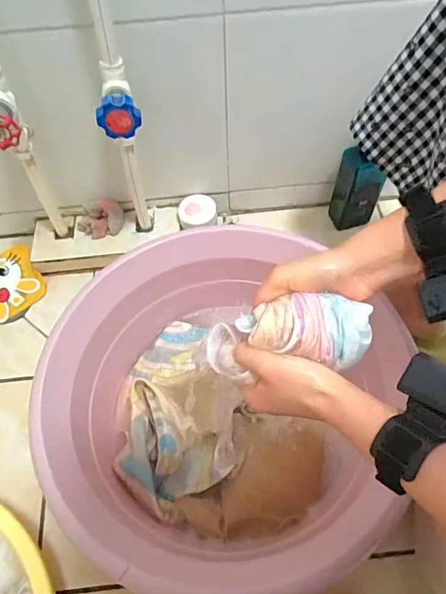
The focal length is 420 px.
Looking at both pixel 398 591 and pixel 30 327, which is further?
pixel 30 327

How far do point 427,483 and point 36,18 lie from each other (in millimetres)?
660

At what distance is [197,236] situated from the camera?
60.3 centimetres

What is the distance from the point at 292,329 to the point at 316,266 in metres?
0.062

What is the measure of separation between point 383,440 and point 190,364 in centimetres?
38.4

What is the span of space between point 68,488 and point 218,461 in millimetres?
202

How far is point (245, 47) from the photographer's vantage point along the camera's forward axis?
22.98 inches

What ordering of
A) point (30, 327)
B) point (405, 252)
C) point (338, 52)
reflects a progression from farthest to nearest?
1. point (30, 327)
2. point (338, 52)
3. point (405, 252)

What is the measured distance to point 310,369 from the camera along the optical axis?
350mm

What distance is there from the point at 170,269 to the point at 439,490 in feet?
1.467

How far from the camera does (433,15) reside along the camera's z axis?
0.438 meters

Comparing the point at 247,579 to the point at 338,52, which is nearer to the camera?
the point at 247,579

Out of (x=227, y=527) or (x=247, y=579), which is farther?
(x=227, y=527)

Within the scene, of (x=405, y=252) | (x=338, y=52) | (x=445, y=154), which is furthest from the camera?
(x=338, y=52)

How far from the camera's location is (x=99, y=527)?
1.354ft

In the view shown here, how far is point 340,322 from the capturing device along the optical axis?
356 mm

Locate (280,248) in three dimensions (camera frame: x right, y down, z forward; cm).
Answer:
(8.2, -6.9, 61.0)

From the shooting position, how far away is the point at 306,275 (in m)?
0.371

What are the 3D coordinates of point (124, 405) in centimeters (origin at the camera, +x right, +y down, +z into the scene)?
(-14.8, 16.3, 62.8)

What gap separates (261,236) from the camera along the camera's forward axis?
1.988ft

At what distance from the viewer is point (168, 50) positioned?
23.25 inches

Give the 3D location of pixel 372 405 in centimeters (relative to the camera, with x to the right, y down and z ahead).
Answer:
(11.6, 8.5, 32.5)

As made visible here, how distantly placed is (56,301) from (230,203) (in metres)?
0.376
